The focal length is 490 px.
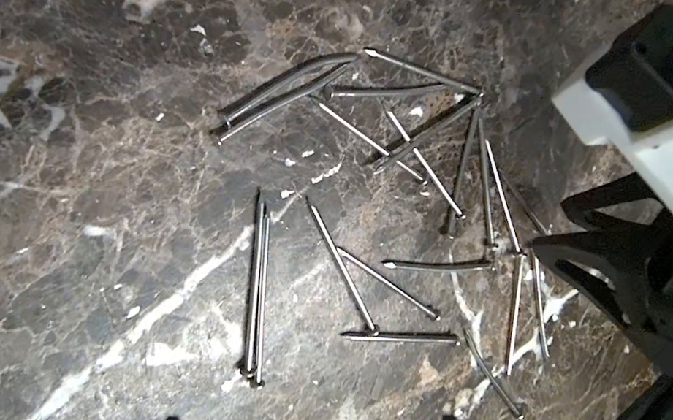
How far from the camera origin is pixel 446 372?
287 mm

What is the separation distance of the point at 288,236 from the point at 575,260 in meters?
0.148

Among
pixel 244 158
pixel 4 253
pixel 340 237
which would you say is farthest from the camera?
pixel 340 237

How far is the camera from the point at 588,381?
36.2 centimetres

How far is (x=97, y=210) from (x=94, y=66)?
0.049 m

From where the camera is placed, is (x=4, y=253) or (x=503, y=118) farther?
(x=503, y=118)

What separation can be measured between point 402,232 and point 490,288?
0.249 ft

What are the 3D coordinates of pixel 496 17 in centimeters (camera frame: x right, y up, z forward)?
(8.7, 10.0, 26.7)

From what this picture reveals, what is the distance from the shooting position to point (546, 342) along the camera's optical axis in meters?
0.331

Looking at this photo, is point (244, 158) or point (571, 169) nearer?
point (244, 158)

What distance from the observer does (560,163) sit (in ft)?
1.026

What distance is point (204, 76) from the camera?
0.190 m

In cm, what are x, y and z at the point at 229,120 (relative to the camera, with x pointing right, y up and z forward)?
(-4.4, 3.5, 19.6)

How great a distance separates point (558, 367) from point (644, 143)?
0.644 ft

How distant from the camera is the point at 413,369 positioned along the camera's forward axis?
27.4cm

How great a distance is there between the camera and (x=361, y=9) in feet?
0.730

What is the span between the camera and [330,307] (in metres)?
0.240

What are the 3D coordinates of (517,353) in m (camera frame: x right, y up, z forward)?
(0.111, -0.081, 0.318)

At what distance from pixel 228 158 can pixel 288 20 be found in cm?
6.1

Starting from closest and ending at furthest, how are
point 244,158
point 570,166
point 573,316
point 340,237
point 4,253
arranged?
1. point 4,253
2. point 244,158
3. point 340,237
4. point 570,166
5. point 573,316

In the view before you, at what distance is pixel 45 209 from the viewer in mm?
170

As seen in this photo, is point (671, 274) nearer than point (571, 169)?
Yes

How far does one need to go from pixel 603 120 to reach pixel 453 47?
86 mm
